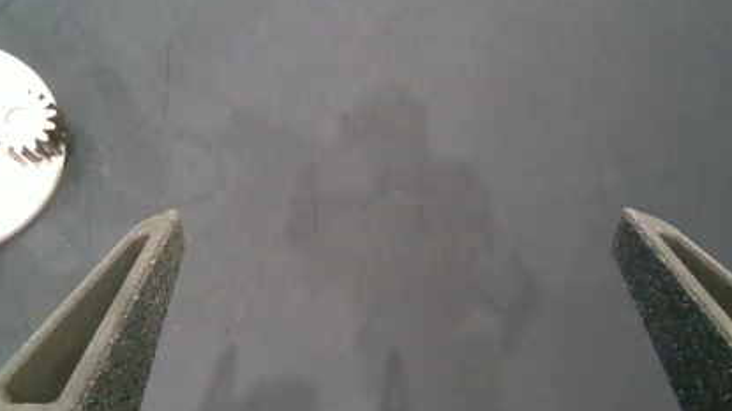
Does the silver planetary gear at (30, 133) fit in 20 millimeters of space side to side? no
